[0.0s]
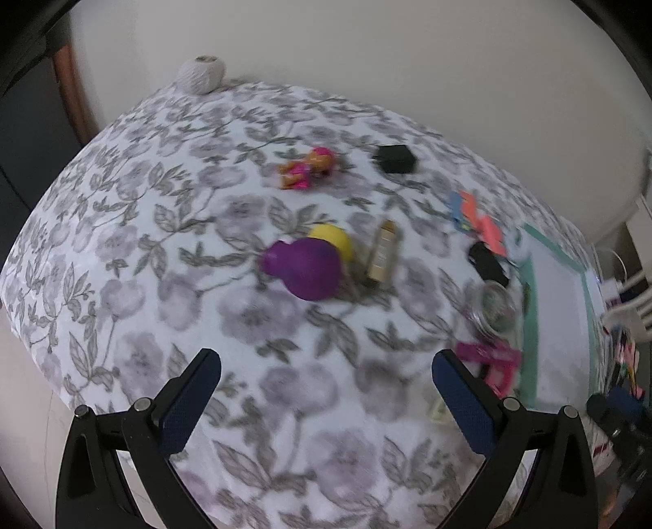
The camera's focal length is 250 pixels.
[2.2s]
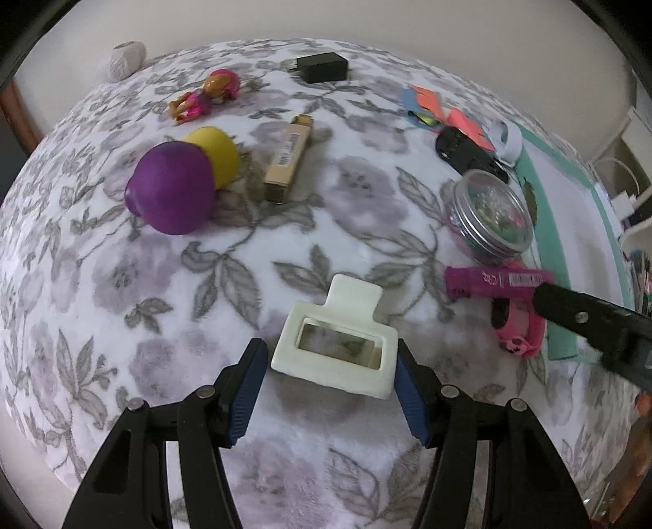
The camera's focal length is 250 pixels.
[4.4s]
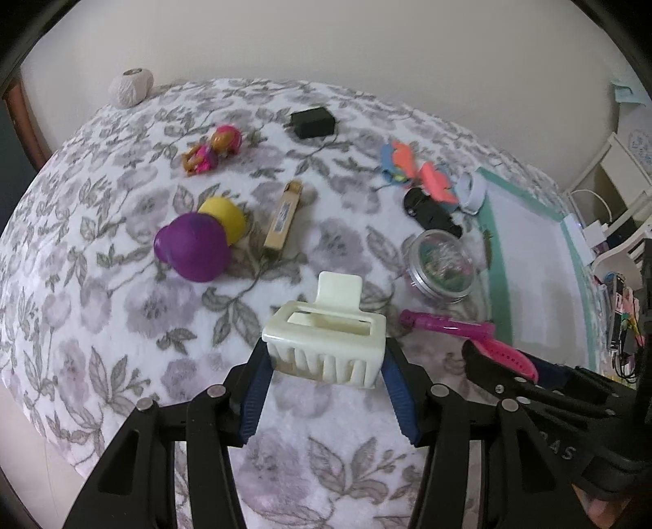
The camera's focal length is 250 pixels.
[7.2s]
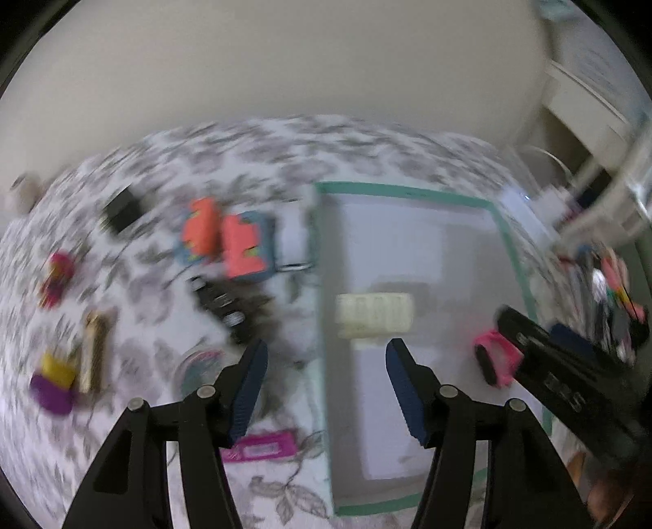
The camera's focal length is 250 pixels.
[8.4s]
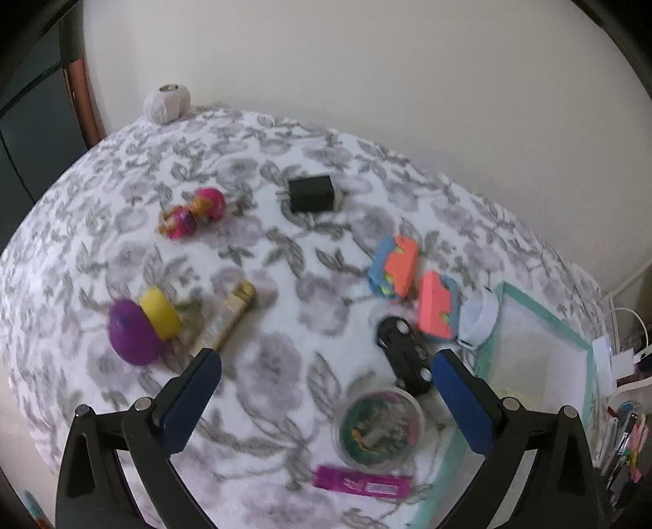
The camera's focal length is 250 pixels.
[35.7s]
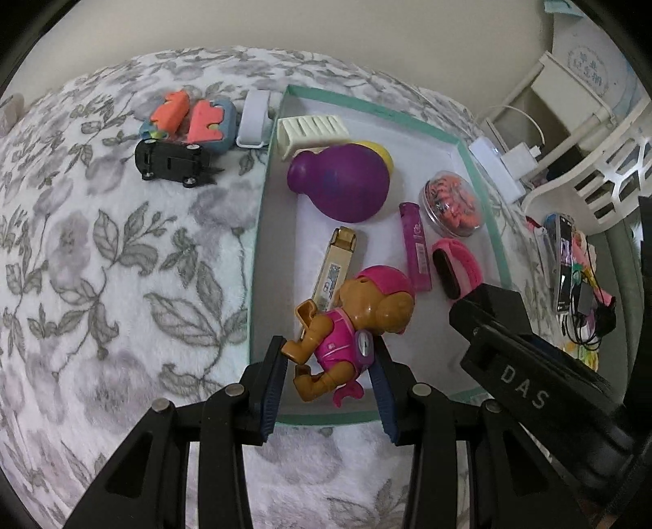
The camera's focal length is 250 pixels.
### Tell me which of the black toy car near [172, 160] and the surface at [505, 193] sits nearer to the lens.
black toy car near [172, 160]

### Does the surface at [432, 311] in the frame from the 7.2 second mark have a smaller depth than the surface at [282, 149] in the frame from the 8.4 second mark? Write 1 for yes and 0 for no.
1

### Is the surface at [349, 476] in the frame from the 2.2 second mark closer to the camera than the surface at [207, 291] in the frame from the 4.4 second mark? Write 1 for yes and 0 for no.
1

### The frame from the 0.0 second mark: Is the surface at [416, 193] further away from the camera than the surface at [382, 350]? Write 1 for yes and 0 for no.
1

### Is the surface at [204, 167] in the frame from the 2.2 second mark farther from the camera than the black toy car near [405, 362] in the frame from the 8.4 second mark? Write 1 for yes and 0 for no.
0

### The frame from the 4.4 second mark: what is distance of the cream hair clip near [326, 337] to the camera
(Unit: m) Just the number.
0.103

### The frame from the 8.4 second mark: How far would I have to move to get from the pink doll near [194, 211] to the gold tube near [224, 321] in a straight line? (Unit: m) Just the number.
0.134

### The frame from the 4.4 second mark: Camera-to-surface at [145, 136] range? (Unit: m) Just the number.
0.279

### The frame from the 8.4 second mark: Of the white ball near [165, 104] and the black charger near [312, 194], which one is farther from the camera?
white ball

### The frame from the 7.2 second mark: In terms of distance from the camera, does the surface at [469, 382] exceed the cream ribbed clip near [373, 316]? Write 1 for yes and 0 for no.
1

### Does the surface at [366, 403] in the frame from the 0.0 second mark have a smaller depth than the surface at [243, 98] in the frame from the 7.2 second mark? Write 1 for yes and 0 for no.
1

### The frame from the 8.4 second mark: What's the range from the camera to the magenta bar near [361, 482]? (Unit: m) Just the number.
0.145

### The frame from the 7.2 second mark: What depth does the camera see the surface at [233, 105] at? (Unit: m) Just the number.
0.335

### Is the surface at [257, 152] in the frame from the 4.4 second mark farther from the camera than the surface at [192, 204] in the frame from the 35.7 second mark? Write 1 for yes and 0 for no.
1

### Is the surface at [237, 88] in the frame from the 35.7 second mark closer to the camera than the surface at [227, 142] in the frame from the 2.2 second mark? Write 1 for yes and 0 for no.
0

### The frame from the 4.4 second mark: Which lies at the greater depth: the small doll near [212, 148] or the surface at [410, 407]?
small doll near [212, 148]

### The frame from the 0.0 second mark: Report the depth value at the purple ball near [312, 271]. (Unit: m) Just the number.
0.202

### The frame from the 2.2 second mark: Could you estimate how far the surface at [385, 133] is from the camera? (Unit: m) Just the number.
0.195

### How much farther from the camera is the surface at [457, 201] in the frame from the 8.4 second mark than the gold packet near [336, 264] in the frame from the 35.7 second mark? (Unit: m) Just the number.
0.181

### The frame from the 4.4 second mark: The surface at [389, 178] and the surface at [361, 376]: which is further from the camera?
surface at [389, 178]

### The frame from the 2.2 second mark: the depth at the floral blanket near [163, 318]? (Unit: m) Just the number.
0.123

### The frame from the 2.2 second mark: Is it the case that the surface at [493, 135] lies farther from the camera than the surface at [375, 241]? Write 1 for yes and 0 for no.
1

